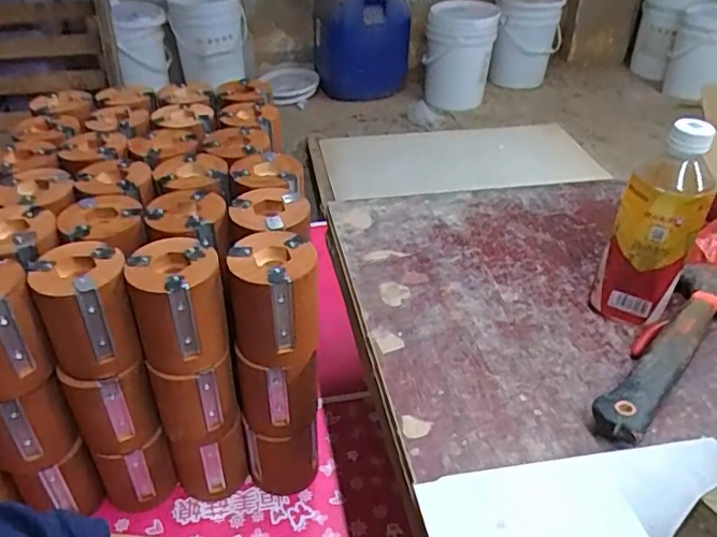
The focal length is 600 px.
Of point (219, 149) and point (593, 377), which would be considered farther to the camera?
point (219, 149)

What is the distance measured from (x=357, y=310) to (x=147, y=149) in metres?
0.33

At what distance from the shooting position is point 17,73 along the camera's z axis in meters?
2.49

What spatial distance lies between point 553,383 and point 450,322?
10.5cm

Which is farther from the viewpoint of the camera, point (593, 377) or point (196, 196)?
point (196, 196)

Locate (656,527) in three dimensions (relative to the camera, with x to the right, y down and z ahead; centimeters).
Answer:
(18.9, 16.5, 38.9)

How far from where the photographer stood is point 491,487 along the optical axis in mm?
408

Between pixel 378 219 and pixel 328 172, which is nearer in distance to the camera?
pixel 378 219

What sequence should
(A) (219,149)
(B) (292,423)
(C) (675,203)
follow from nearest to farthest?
1. (C) (675,203)
2. (B) (292,423)
3. (A) (219,149)

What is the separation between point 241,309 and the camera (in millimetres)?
524

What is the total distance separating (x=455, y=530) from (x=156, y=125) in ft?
1.98

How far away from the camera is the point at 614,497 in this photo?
0.40 meters

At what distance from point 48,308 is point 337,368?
1.479 feet

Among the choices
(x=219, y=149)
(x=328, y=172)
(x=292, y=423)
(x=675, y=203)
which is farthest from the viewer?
(x=328, y=172)

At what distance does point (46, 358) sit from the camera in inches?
21.11

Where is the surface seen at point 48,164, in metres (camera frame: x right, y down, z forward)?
(-0.348, -0.117, 0.664)

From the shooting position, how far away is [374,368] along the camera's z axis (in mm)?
524

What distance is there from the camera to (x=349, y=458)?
2.343ft

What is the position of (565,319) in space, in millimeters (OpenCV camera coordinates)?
(195, 48, 574)

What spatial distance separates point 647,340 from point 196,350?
15.72 inches

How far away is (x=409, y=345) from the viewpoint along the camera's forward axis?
1.772 ft

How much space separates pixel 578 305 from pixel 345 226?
0.27 meters

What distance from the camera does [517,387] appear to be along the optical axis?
0.50 metres
